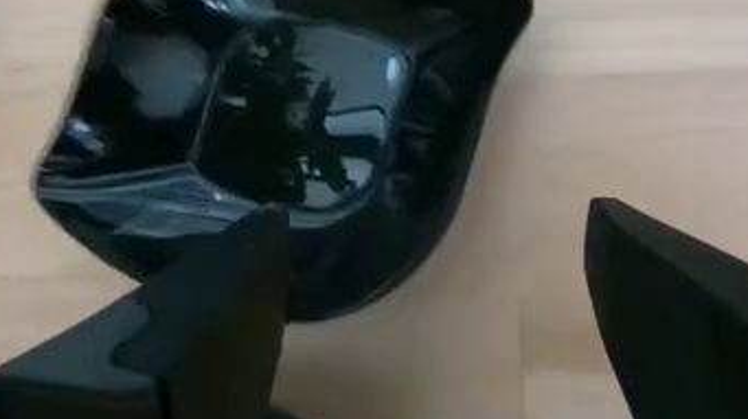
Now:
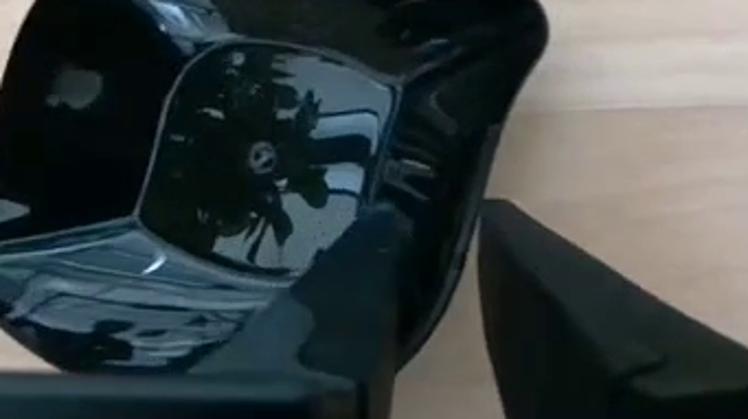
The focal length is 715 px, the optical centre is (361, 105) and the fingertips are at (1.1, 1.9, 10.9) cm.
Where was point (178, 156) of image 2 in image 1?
[227, 114]
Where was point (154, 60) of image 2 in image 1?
[212, 34]
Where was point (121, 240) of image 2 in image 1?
[180, 181]
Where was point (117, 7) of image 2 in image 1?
out of view
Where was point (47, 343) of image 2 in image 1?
[132, 258]
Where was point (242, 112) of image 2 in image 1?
[282, 77]
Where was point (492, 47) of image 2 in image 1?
[487, 22]
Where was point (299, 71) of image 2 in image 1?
[331, 42]
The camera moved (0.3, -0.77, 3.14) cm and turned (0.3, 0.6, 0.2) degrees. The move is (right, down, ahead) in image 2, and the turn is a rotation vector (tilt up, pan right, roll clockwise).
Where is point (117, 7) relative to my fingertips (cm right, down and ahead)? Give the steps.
Match in image 1: out of view, so can't triangulate
Depth: about 12.5 cm
Right of the camera = (x - centre x) * depth / focal length = (117 - 361) * 12.5 / 715 = -4.3 cm
Down from the camera = (y - centre y) * depth / focal length = (7 - 105) * 12.5 / 715 = -1.7 cm
Offset = (right, down, depth) - fingertips = (-4.3, -1.7, 12.5) - (1.1, 1.9, 10.9) = (-5.4, -3.6, 1.6) cm
If I closed now, would that point be between the fingertips? no
